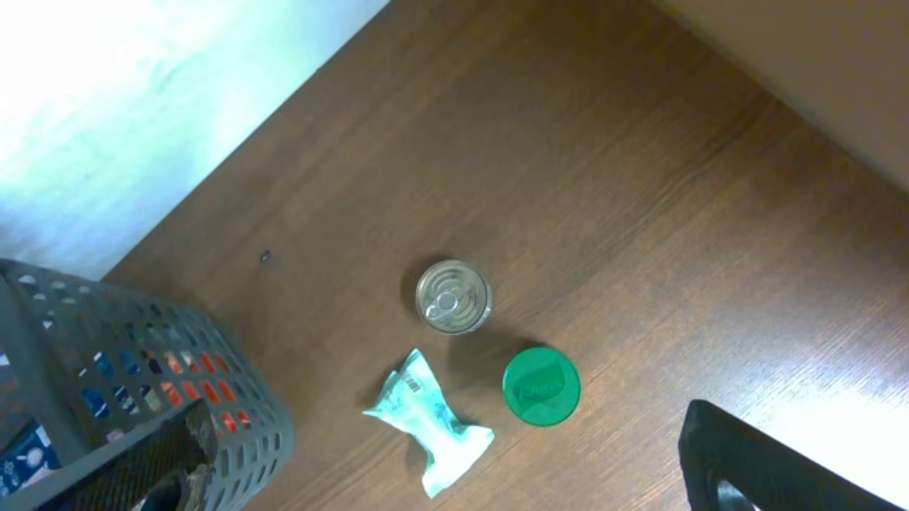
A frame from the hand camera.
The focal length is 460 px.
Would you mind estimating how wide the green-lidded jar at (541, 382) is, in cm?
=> Probably around 6.4 centimeters.
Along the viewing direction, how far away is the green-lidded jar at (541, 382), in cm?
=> I'd say 38.8 centimeters.
